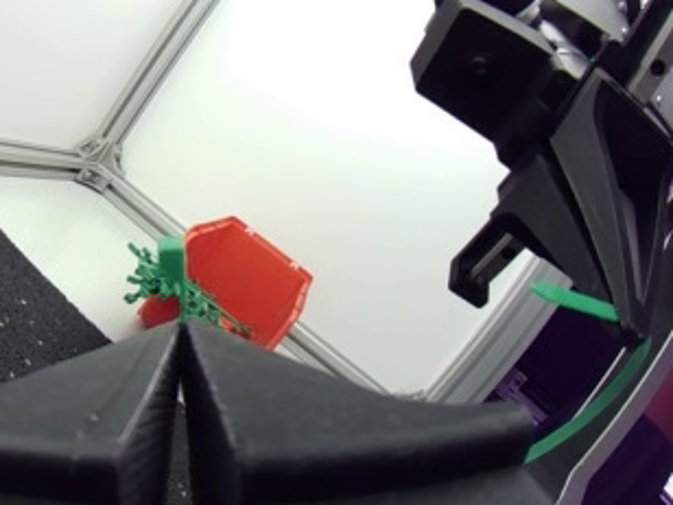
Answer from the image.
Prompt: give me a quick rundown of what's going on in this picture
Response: it's a tilted close-up from a robot's gripper, with its dark jaws filling the bottom of the view and something green and spiky near the tips. behind that there's a bright red object against white panels with metal framing. another black robotic part with a green strip hangs in from the right.

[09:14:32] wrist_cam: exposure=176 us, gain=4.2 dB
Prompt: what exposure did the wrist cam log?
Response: the wrist cam logged an exposure of 176 us.

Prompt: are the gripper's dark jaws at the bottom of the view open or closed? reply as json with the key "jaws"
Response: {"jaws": "closed"}

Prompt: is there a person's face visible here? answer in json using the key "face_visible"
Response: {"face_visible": "no"}

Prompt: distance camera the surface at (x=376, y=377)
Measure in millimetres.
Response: ~803 mm.

